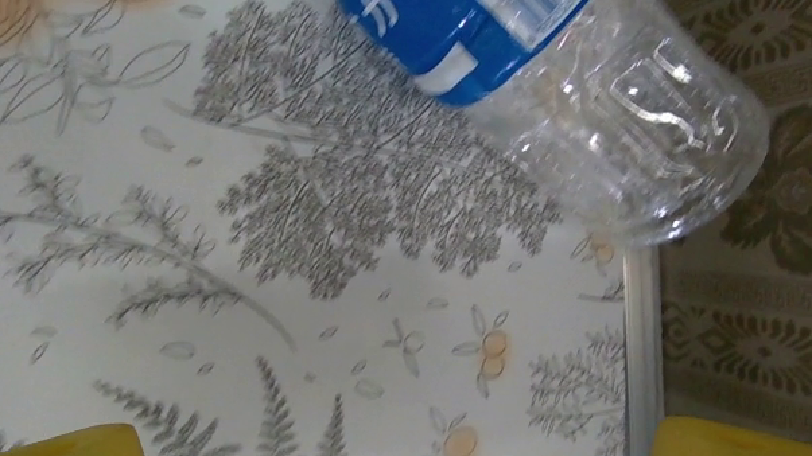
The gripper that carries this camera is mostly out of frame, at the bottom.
Give the end-effector-frame move to the blue-labelled bottle seen at (537,19), all three parts.
right by 3.3 cm, up by 6.8 cm, forward by 6.1 cm
